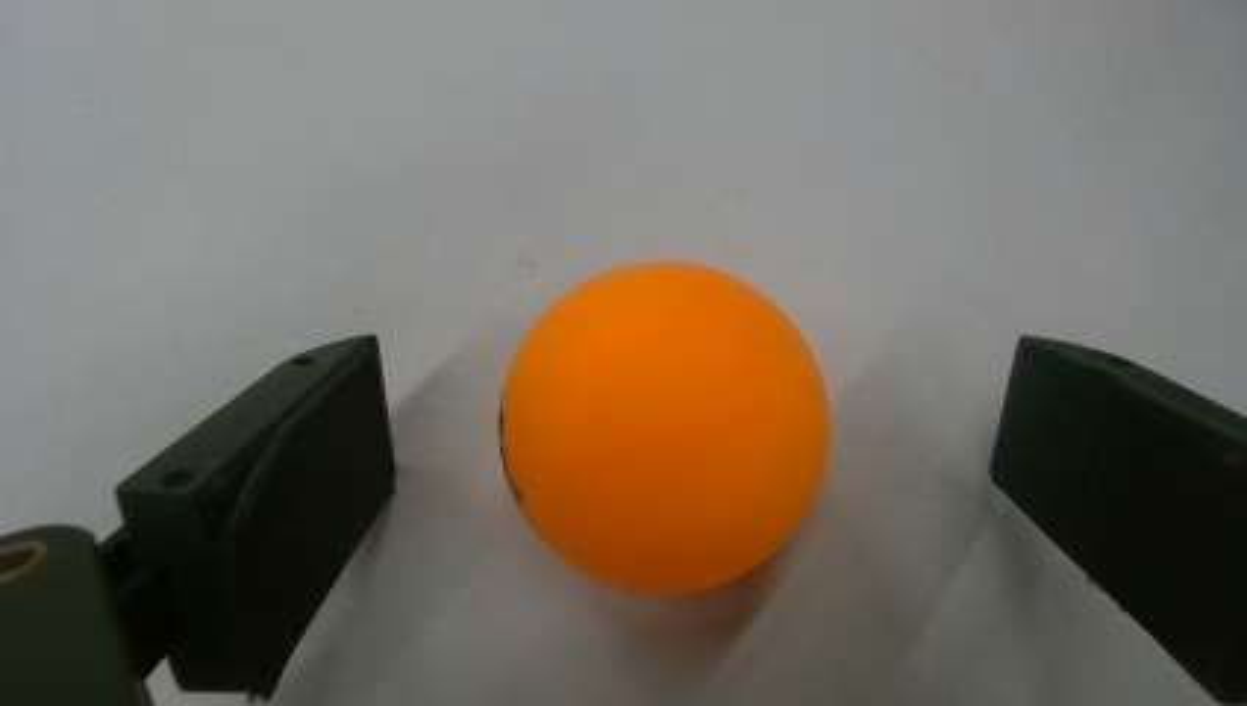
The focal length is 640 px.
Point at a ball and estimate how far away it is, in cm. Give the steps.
Position in the image: (663, 419)
Edge pixels: (501, 428), (827, 428)
Span in pixels = 827 − 501 = 326 px
Real span ≈ 3.7 cm
Distance from the camera = focal length × real span / span in pixels = 640 × 3.7 / 326 = 7.3 cm
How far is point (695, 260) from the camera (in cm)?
11.5
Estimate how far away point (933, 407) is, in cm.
10.5
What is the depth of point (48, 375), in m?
0.101
